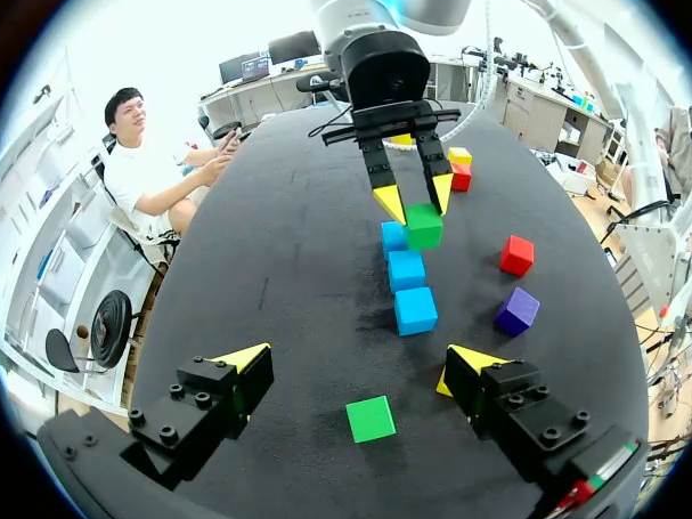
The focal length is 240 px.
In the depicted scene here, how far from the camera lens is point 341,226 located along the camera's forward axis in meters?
0.297

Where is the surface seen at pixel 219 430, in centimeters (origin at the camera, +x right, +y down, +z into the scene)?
(-4.1, 5.4, 5.4)

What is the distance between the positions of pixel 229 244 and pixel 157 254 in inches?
42.30

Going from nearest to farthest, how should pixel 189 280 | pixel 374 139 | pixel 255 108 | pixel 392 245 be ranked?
1. pixel 374 139
2. pixel 392 245
3. pixel 189 280
4. pixel 255 108

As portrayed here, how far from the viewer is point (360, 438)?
0.135m

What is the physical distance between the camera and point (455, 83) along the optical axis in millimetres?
2011

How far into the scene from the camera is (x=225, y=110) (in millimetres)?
2298

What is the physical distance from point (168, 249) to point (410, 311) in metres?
1.227

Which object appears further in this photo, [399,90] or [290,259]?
[290,259]

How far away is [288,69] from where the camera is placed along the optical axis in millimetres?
1866

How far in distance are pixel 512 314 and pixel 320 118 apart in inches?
24.01

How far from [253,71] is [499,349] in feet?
9.445

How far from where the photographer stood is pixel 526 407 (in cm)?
4.5

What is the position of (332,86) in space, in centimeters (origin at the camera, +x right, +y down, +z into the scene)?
(-1.6, -17.9, 20.2)

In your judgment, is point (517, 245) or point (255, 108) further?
point (255, 108)

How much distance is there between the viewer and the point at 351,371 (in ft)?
0.629

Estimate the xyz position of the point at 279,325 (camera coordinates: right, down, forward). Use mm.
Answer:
(-66, 65, 226)

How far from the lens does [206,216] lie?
357 millimetres

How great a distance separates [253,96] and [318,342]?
3.099m

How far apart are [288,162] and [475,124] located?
17.92 inches

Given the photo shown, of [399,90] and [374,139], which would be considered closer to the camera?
[399,90]

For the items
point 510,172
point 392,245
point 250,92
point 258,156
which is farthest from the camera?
point 250,92

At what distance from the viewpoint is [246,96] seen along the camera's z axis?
7.391 feet
